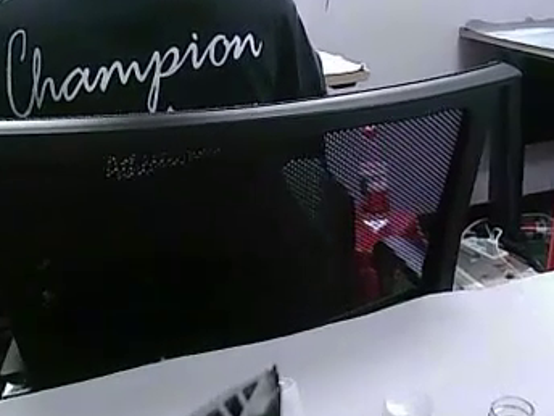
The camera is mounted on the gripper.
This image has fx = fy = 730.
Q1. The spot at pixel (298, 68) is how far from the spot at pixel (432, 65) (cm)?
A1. 149.3 centimeters

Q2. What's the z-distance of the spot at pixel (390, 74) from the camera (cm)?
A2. 236.3 centimeters

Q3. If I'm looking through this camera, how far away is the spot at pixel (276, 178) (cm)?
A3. 63.4 centimeters

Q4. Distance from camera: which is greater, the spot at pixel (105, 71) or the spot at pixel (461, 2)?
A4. the spot at pixel (461, 2)

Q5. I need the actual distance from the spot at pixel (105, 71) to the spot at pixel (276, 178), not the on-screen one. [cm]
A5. 36.7 centimeters

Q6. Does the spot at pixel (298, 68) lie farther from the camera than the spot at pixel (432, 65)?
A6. no

